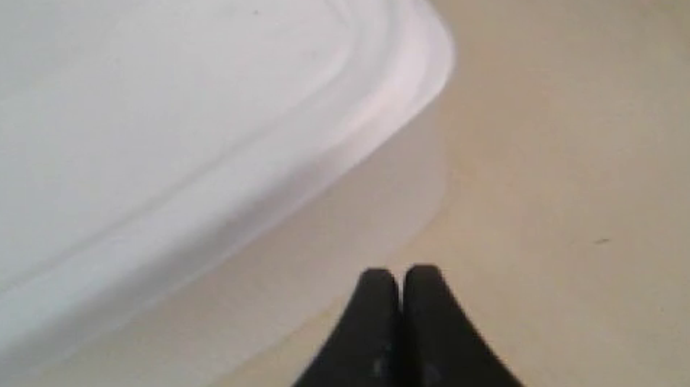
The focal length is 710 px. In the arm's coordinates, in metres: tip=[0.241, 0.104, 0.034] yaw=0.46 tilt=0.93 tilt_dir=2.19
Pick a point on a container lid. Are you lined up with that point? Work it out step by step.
Container lid: at (181, 41)
Spot straight below the gripper: (434, 378)
Offset right in the picture ~ -0.082 m
Offset up in the picture ~ 0.111 m
Picture right, in the arm's axes = (cos(yaw), sin(yaw)) = (cos(0.46), sin(0.46)) = (0.896, 0.444)
Picture up, in the arm's axes = (-sin(yaw), cos(yaw)) = (-0.444, 0.896)
Move = offset right * picture right + offset up * picture up = -0.082 * (0.896, 0.444) + 0.111 * (-0.444, 0.896) = (-0.123, 0.063) m
Target = tip + move = (0.241, 0.104) + (-0.123, 0.063) = (0.118, 0.167) m
Length of the move = sqrt((-0.123)**2 + 0.063**2) = 0.138 m
Lined up (within 0.02 m)? 0.138 >= 0.02, so no
